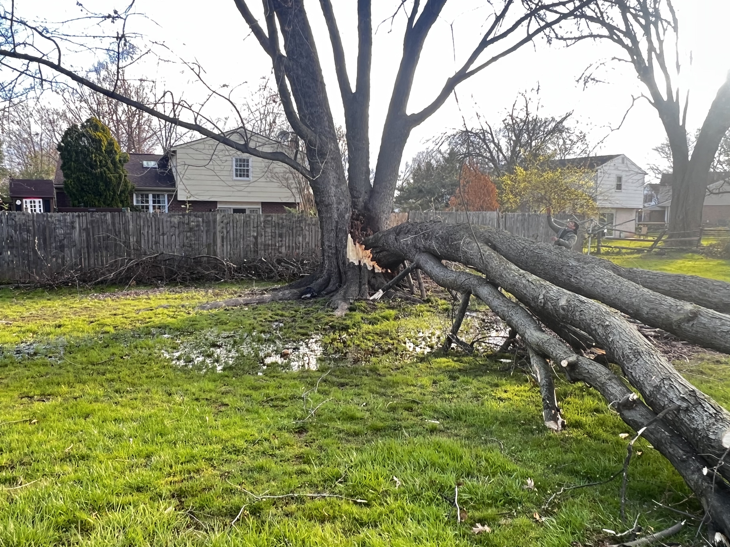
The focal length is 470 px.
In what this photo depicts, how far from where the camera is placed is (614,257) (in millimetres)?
18537

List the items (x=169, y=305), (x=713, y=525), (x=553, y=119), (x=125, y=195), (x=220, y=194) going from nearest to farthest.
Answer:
(x=713, y=525) < (x=169, y=305) < (x=125, y=195) < (x=220, y=194) < (x=553, y=119)

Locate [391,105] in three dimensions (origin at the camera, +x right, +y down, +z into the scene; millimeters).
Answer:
(531, -3426, 9611)

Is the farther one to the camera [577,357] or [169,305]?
[169,305]

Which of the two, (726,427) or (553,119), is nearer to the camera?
(726,427)

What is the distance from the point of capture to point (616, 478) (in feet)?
9.75

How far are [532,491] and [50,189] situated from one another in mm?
33470

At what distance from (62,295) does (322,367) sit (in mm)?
8229

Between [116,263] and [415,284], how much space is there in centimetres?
790

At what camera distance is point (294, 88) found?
8887mm

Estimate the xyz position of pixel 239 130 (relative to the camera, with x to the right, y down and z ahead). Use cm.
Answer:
(-231, -263, 865)

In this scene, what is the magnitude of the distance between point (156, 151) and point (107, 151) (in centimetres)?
1459

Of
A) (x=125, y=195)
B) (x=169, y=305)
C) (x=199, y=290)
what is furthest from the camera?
(x=125, y=195)

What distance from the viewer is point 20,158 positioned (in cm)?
3552

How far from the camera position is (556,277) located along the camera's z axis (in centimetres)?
501

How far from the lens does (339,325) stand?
7.27 meters

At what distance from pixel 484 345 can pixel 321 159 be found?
15.3 ft

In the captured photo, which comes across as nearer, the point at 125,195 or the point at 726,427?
the point at 726,427

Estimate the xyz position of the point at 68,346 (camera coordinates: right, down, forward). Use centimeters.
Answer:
(-403, 99, 629)

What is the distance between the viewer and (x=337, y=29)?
375 inches

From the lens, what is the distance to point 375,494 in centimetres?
273

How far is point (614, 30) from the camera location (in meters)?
12.9

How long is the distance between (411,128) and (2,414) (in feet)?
26.9
